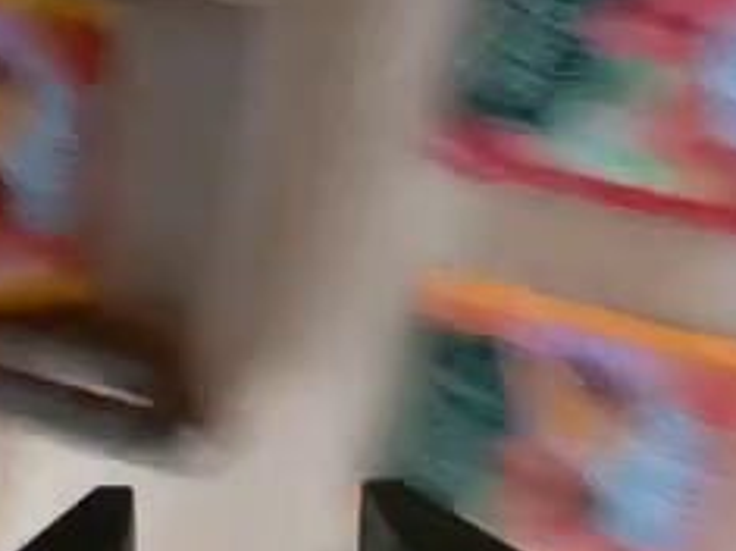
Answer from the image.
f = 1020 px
Compute the depth of the surface at column 389, row 64 in camera coordinates.
[A] 14.8 centimetres [B] 6.8 centimetres [C] 10.1 centimetres [D] 21.9 centimetres
=> [D]
Estimate how far from the lens the surface at column 139, row 386 is.
[A] 18.4 centimetres [B] 26.3 centimetres
=> [A]
What is the distance between the camera and the surface at column 217, row 23?
[A] 21.8 centimetres [B] 60.6 centimetres [C] 36.3 centimetres [D] 101.0 centimetres
=> [A]
What distance separates the surface at column 518, row 480 from the camera?
[A] 42.5 centimetres [B] 23.6 centimetres
=> [B]
Any idea how far the surface at column 139, row 386 is from the surface at column 217, row 23?
[A] 4.3 centimetres [B] 8.2 centimetres
=> [B]
